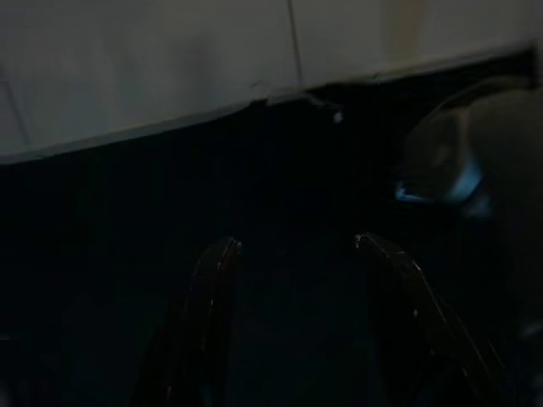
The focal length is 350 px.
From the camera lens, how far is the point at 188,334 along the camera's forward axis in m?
0.066

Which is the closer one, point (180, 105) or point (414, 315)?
point (414, 315)

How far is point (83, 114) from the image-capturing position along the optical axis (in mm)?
609

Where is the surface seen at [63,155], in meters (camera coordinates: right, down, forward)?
(-0.381, -0.081, 0.604)

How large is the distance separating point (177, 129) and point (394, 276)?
1.826ft

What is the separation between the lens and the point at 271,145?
1.873ft

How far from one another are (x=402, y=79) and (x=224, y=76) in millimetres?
288

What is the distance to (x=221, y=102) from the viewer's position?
1.915 ft

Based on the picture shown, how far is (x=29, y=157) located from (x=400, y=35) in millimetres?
682

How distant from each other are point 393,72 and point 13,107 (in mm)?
674

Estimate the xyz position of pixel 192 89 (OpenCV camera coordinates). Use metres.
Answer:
(-0.146, -0.193, 0.590)

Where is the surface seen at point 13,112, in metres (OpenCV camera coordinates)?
(-0.483, -0.163, 0.619)

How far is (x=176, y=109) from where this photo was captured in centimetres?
59.6

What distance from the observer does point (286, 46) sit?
55.2cm

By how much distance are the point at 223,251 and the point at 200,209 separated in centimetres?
52.6

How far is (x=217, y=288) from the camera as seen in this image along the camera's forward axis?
7.7 cm

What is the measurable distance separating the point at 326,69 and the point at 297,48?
0.188 ft

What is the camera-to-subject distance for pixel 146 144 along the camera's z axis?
0.593m

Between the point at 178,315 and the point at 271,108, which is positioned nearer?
the point at 178,315

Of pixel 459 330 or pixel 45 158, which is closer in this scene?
pixel 459 330

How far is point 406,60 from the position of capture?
0.532m
